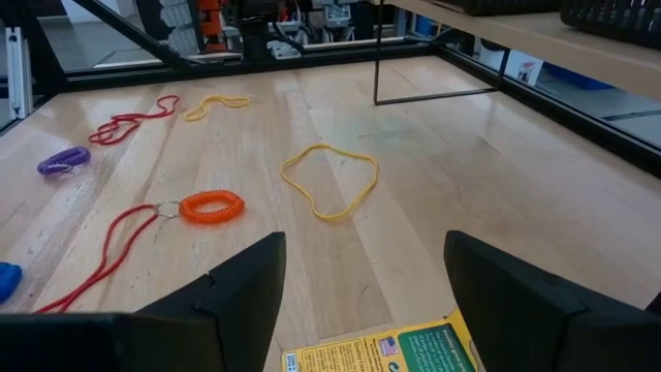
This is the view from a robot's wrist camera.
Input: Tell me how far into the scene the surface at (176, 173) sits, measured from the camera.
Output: The surface at (176, 173) sits about 0.366 m away.
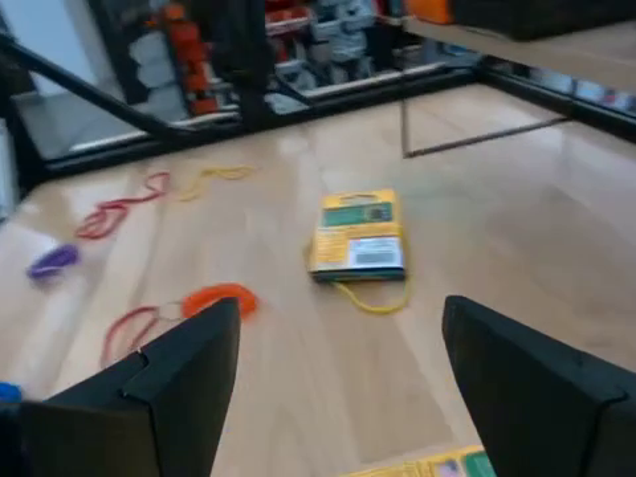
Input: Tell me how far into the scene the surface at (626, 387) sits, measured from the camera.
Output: The surface at (626, 387) sits about 0.064 m away.
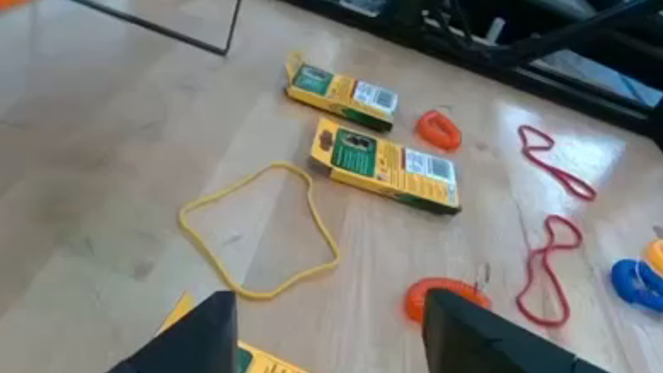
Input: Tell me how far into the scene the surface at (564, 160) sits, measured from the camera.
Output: The surface at (564, 160) sits about 0.584 m away.
